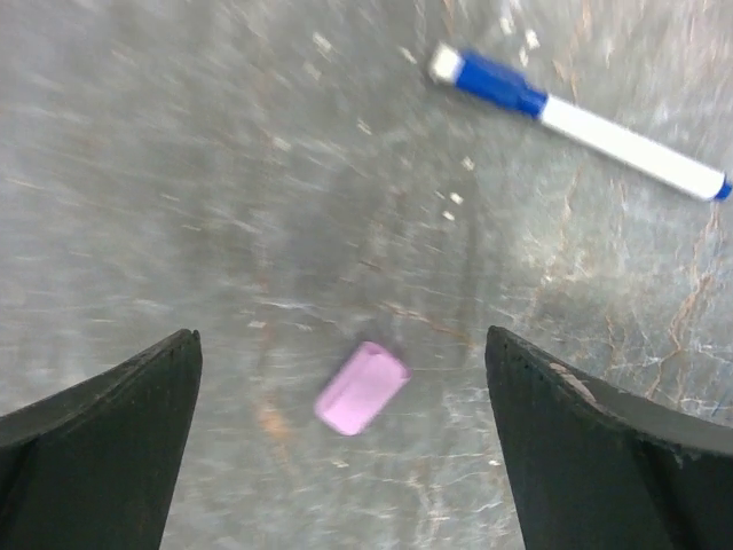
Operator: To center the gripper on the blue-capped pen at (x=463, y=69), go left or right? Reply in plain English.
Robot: For the blue-capped pen, it's right.
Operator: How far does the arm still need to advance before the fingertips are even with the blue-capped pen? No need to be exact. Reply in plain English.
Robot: The blue-capped pen is 8 cm ahead.
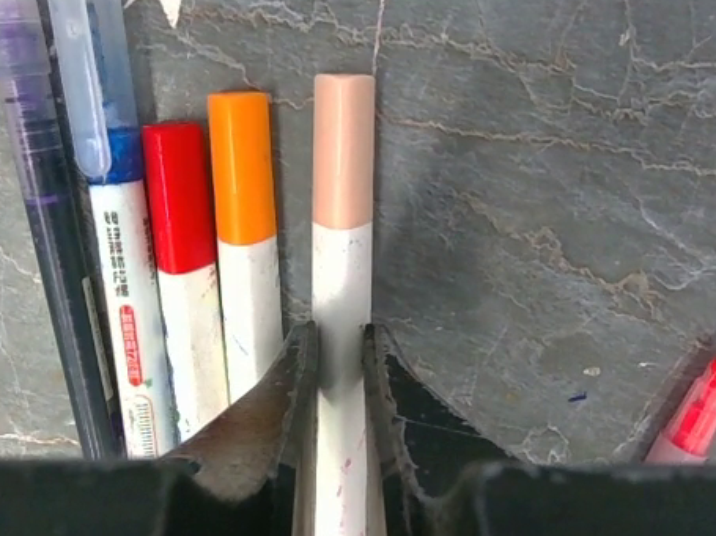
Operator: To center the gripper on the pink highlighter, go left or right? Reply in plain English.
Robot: For the pink highlighter, it's right.
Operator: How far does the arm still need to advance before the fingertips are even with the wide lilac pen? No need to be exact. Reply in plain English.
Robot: The wide lilac pen is 3 cm ahead.
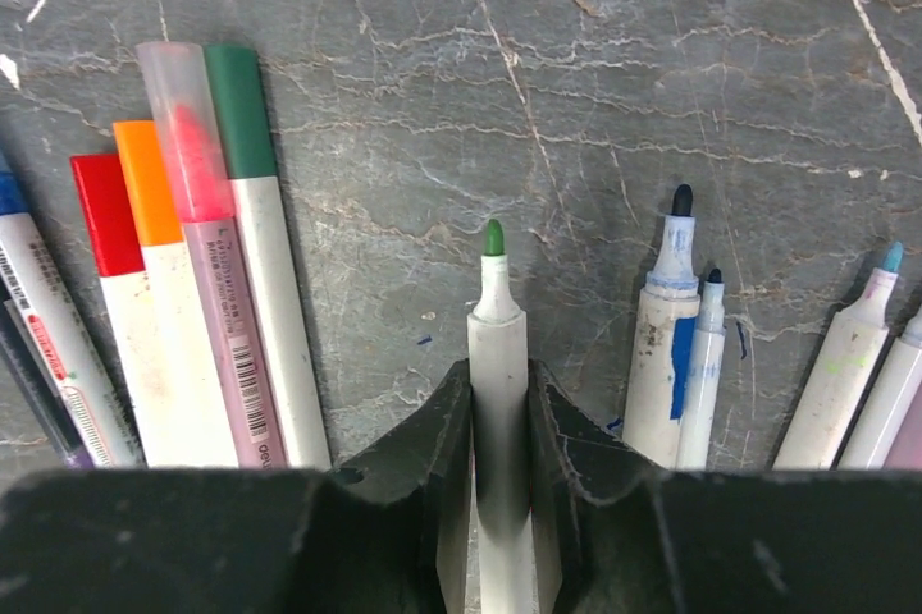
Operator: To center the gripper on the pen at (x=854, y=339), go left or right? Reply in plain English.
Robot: For the pen at (x=854, y=339), it's right.
